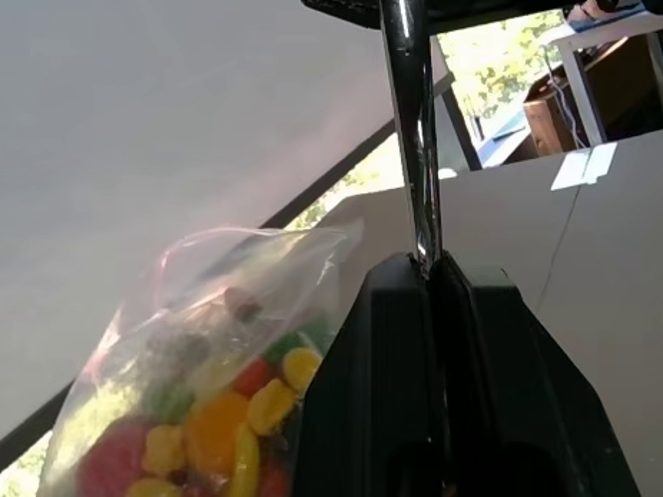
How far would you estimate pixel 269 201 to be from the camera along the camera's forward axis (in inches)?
36.53

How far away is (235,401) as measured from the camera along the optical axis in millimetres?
383

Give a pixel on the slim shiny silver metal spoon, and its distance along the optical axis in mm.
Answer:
(400, 58), 84 mm

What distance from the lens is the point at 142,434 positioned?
38.6cm

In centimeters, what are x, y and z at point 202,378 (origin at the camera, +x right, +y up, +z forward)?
(-9.1, -9.3, 41.5)

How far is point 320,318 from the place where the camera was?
44.8 cm

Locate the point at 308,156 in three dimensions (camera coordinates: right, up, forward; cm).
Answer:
(-3.8, 15.9, 97.9)

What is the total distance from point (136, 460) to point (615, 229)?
400mm

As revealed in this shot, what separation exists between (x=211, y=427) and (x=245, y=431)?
0.085 ft

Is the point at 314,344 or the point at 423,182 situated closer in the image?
the point at 423,182

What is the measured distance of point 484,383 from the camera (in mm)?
64

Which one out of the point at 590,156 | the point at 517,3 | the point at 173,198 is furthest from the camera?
the point at 173,198

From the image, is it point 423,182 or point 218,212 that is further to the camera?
point 218,212

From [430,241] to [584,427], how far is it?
1.44 inches

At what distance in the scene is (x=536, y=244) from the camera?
1.625ft

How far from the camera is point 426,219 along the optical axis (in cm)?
8.8

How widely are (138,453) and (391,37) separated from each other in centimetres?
36.4

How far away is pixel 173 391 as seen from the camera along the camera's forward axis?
1.354 feet
